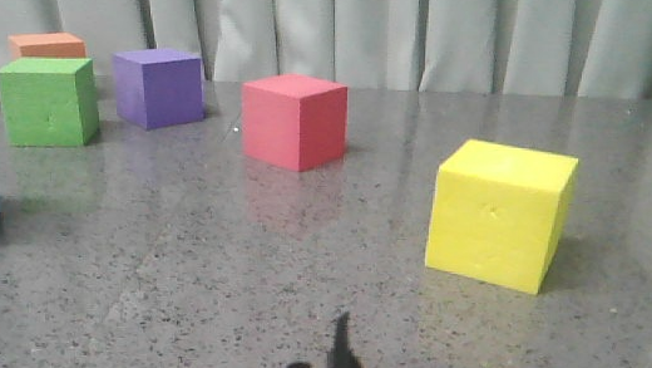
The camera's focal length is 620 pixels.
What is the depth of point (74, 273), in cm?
33.1
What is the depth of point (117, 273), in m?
0.33
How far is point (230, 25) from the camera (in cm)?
73.4
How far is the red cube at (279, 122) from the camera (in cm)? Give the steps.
Physical size ≈ 8.2 cm
Opposite edges: (243, 122), (345, 122)
Size in pixels = 345 - 243 = 102 px
Depth = focal length * physical size / size in pixels = 620 * 8.2 / 102 = 49.8 cm
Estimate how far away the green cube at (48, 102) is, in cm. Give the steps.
Physical size ≈ 7.3 cm
Opposite edges: (48, 58), (48, 146)
Size in pixels = 146 - 58 = 88 px
Depth = focal length * physical size / size in pixels = 620 * 7.3 / 88 = 51.4 cm
